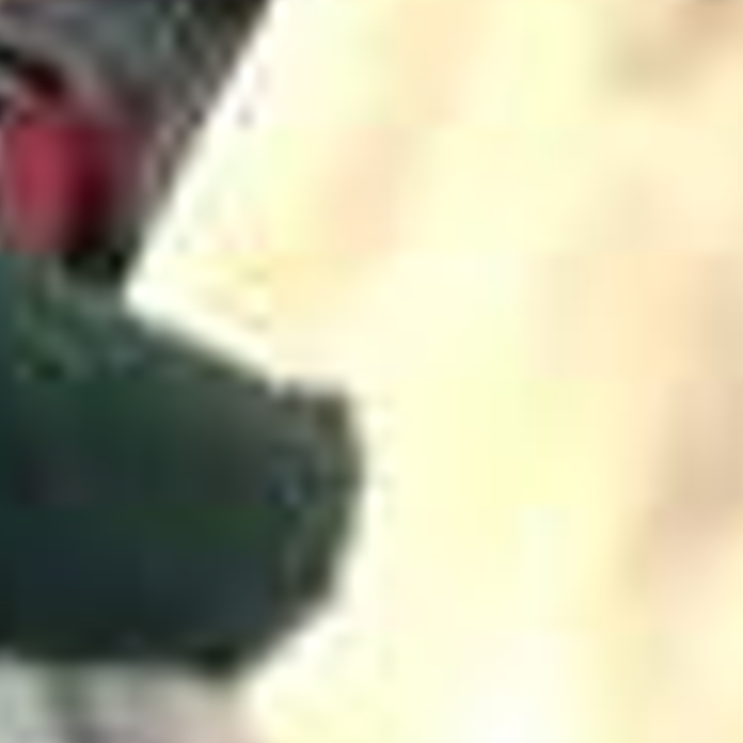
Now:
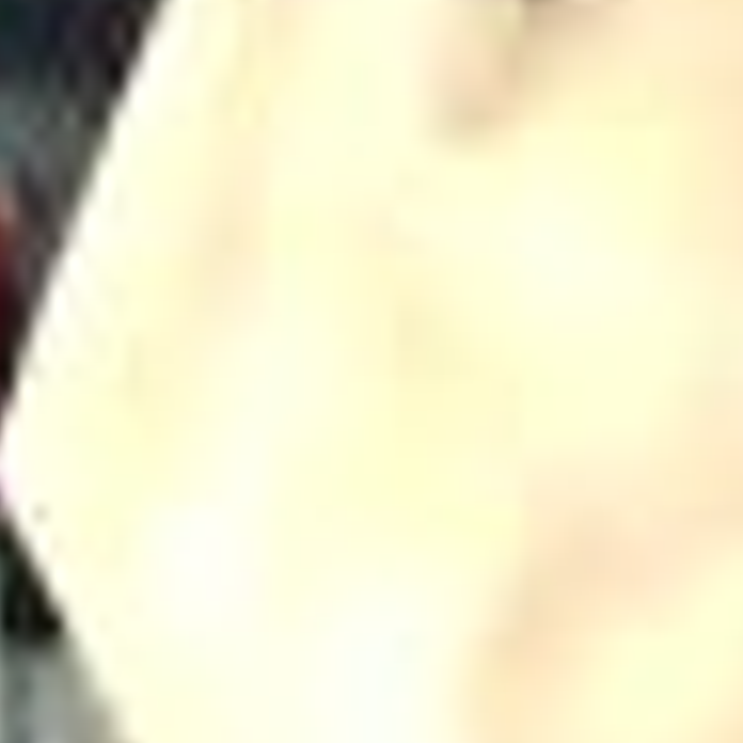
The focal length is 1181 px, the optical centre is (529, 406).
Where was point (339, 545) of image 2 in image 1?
[457, 477]
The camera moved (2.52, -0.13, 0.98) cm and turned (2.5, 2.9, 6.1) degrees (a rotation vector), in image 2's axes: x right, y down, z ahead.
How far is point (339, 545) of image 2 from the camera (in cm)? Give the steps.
In image 1: (457, 477)
Lens distortion: small
Without the rotation = (457, 477) rotated by (-2.5, -2.9, -6.1) degrees = (407, 540)
Parallax in x = 407 - 339 = 68 px
Pixels from centre = 407 - 529 = -122 px
Depth = (focal length · move right - pixels from centre · move ahead) / parallax = (1181 · 2.52 - (-122) · 0.98) / 68 = (2976.12 - (-119.56)) / 68 = 3095.68 / 68 = 45.5 cm
